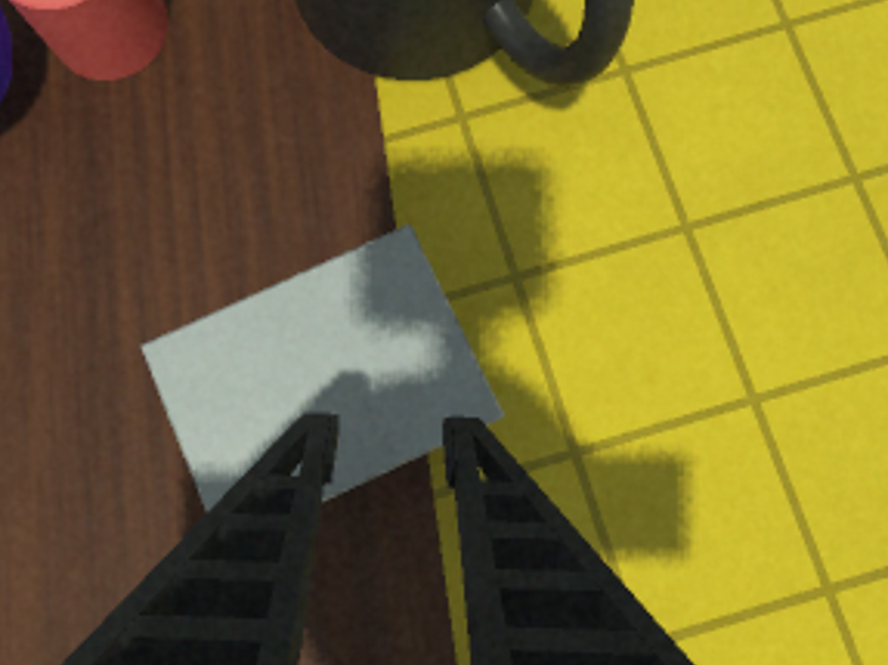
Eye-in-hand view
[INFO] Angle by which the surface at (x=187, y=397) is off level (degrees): 0
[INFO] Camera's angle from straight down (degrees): 10
